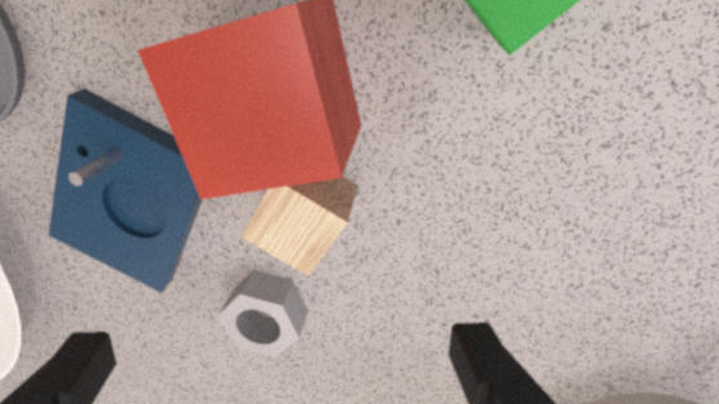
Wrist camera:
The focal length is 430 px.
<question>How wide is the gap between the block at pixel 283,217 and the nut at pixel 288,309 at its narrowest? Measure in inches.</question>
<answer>1.4</answer>
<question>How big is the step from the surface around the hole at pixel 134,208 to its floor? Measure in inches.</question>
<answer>0.2</answer>
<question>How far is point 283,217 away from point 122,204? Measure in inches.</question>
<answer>3.8</answer>
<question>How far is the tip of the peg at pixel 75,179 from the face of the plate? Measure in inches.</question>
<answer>1.1</answer>
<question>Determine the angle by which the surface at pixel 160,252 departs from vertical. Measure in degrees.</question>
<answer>90</answer>
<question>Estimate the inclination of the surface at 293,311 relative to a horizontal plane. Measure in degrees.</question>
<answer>89</answer>
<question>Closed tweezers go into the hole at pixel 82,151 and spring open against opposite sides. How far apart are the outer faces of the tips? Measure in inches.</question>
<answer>0.2</answer>
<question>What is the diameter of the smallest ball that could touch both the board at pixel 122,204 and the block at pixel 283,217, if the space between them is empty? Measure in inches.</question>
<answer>1.1</answer>
